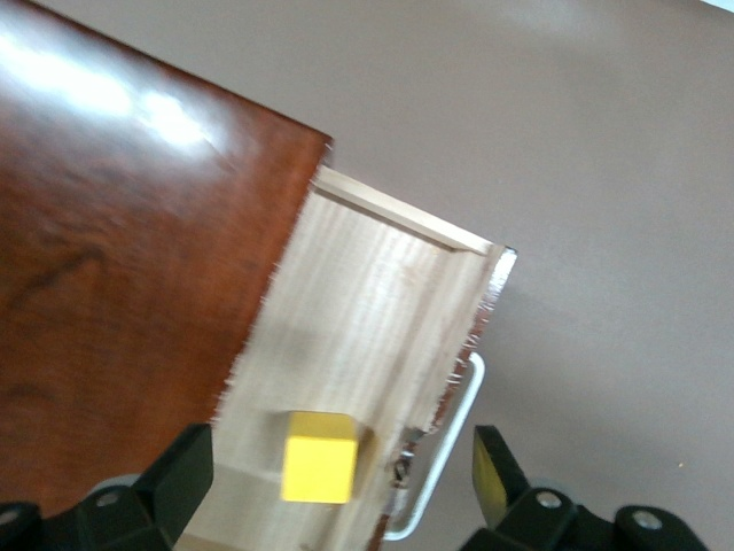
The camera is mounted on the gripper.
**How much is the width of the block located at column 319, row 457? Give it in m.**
I'd estimate 0.052 m.

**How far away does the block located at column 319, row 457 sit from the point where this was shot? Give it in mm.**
That's 317 mm.

